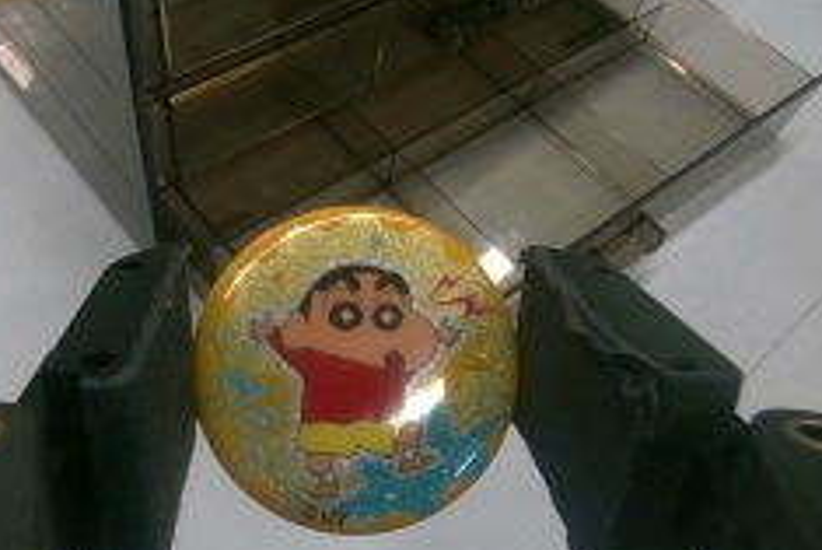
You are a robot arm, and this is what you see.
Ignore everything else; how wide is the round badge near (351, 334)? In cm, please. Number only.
4.5

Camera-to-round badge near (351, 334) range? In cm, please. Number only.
10.4

